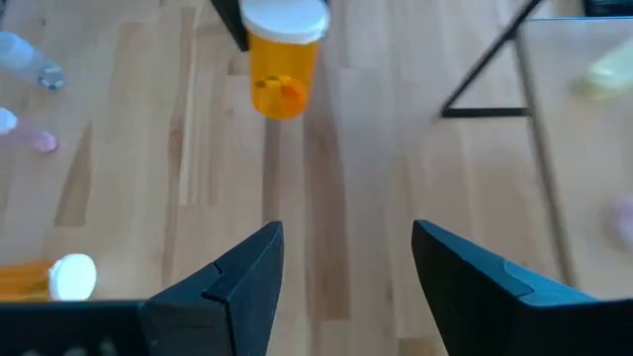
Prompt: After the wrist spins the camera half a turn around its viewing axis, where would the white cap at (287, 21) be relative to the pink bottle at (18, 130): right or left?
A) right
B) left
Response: B

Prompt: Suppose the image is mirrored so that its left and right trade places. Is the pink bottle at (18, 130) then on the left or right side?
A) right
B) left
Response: A

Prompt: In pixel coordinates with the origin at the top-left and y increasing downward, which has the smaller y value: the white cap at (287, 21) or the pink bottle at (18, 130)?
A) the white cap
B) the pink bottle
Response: A

